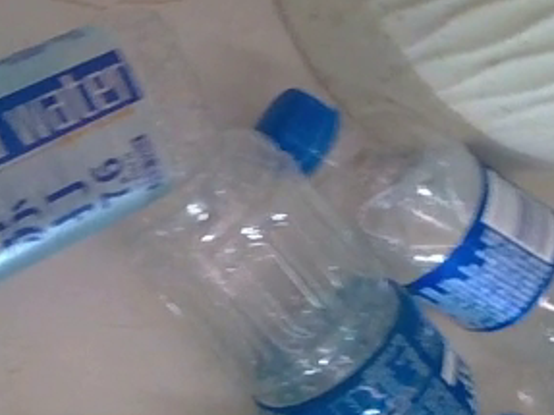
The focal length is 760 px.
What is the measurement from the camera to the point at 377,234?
10.70 inches

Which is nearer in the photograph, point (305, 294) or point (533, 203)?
point (305, 294)

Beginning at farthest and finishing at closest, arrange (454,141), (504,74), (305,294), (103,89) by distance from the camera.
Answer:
(454,141) > (504,74) > (305,294) > (103,89)

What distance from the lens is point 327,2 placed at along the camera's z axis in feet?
0.93

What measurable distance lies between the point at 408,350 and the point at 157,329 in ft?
0.28

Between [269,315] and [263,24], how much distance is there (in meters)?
0.13

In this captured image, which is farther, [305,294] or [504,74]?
[504,74]

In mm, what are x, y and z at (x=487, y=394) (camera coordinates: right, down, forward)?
(85, 77, 331)

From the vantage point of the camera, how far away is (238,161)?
8.93 inches

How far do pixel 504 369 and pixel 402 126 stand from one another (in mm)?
111

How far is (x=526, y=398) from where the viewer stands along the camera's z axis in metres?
0.33

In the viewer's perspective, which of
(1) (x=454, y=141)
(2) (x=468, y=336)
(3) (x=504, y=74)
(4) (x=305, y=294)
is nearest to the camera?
(4) (x=305, y=294)

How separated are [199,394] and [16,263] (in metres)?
0.10

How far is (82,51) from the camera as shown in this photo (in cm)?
20.5

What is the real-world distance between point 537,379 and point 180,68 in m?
0.19

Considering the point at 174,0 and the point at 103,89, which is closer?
the point at 103,89

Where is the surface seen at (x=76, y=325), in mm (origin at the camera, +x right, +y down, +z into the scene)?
(-68, 40, 250)

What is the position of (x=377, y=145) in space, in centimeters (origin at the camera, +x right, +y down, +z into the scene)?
(3.4, -2.1, 27.3)

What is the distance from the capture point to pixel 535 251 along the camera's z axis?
283mm

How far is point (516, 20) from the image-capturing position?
0.760ft

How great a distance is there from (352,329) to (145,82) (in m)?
0.10

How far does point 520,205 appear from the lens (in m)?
0.28

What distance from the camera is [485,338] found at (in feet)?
1.01
